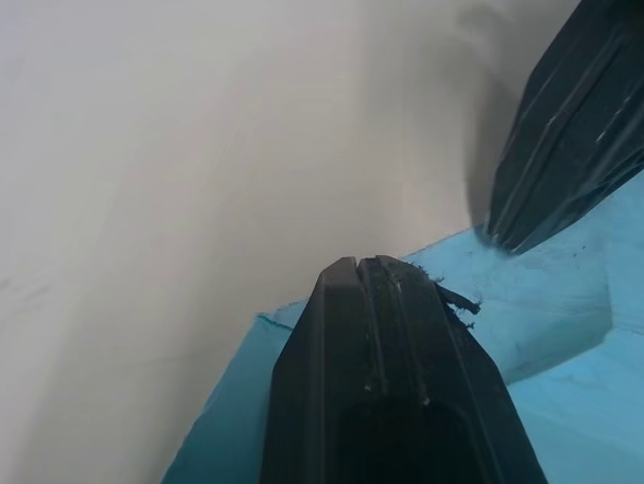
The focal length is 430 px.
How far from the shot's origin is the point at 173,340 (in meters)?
0.10

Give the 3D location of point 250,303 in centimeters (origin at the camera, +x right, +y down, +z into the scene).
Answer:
(-1.6, 1.4, 10.1)

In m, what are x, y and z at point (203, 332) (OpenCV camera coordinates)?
(-0.027, 0.020, 0.098)

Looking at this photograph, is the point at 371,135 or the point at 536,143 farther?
the point at 371,135

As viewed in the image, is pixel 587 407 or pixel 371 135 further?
pixel 371 135

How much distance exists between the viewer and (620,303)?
0.301 ft

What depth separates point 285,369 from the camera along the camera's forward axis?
0.214 ft

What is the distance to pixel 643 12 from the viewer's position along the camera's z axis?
79 millimetres

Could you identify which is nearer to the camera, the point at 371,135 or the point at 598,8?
the point at 598,8

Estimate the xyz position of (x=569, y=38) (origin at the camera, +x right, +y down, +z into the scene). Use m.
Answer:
(0.053, -0.043, 0.088)

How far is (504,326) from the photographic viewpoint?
0.310 feet

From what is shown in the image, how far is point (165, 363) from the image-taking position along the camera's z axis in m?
0.10

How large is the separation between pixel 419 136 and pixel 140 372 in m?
0.10

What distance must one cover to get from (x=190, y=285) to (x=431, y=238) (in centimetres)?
6.1

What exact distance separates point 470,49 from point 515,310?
0.302 feet

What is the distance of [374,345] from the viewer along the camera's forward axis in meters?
0.06

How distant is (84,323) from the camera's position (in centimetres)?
10.3

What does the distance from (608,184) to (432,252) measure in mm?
41

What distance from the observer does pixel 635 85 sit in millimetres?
78
